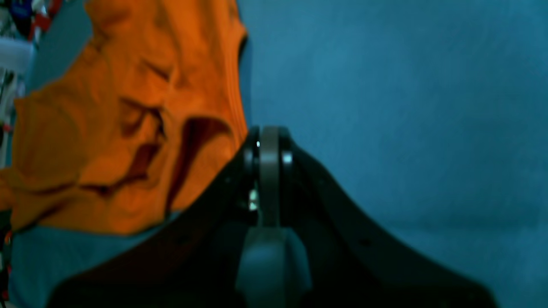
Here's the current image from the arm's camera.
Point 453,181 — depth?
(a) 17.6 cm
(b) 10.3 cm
b
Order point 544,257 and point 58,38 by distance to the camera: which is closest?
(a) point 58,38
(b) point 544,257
b
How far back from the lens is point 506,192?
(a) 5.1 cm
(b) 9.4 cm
b
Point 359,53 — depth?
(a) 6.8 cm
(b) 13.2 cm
b
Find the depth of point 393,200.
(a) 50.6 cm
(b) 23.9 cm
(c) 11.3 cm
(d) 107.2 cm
c
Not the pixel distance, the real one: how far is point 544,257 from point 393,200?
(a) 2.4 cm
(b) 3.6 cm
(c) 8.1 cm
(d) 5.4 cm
d
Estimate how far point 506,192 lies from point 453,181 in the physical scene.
1.8 cm
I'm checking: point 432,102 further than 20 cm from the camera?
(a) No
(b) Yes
a
